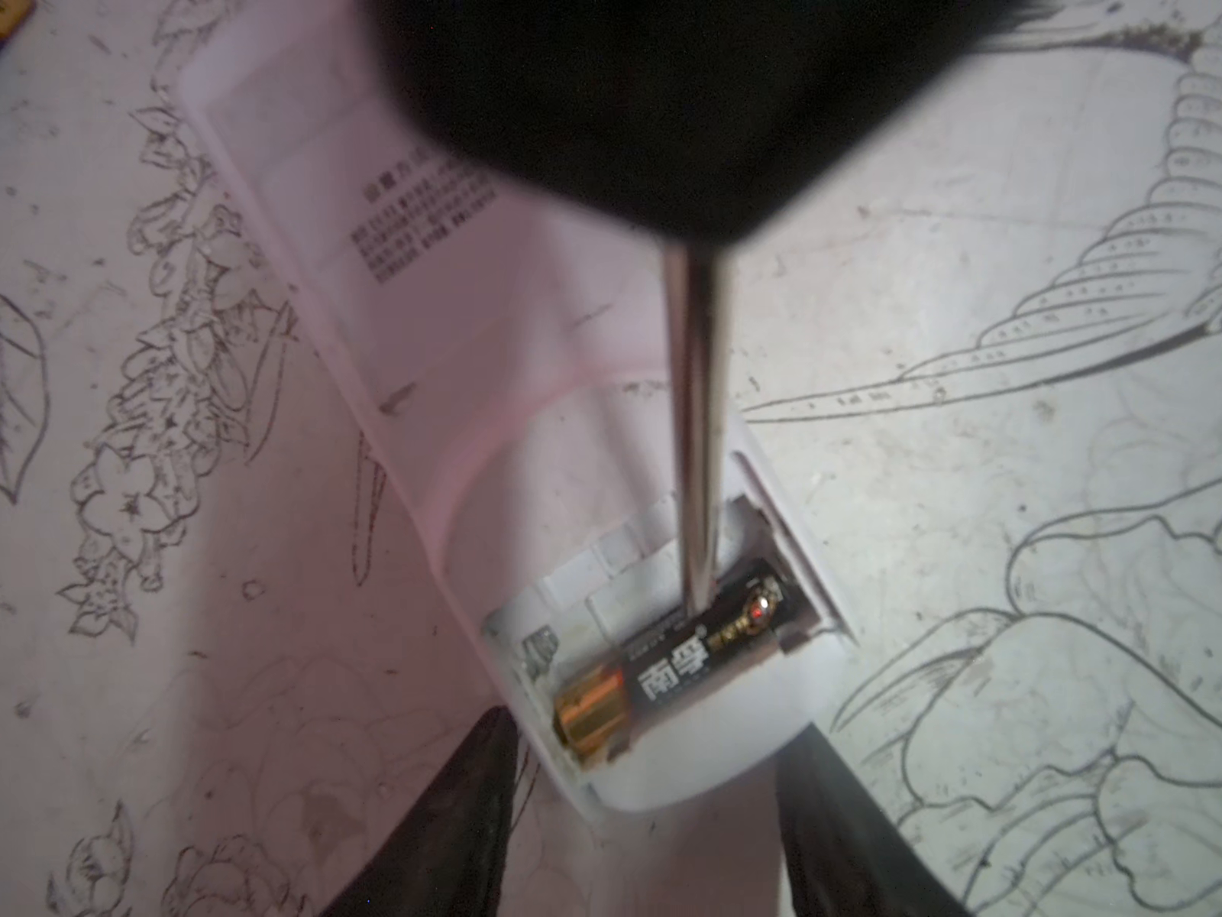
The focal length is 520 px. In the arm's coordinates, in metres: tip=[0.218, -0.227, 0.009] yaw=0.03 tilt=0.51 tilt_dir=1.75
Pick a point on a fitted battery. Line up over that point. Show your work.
Fitted battery: at (676, 659)
Going straight down, the gripper lands at: (637, 746)
Gap right in the picture ~ 0.008 m
Gap up in the picture ~ 0.018 m
Picture right, in the arm's axes = (cos(yaw), sin(yaw)) = (cos(0.03), sin(0.03)) = (1.000, 0.030)
Picture up, in the arm's axes = (-sin(yaw), cos(yaw)) = (-0.030, 1.000)
Move = gap right * picture right + gap up * picture up = 0.008 * (1.000, 0.030) + 0.018 * (-0.030, 1.000) = (0.007, 0.018) m
Target = tip + move = (0.218, -0.227) + (0.007, 0.018) = (0.225, -0.209) m
Length of the move = sqrt(0.007**2 + 0.018**2) = 0.019 m
Already lined up (within 0.02 m)? 0.019 < 0.02, so yes
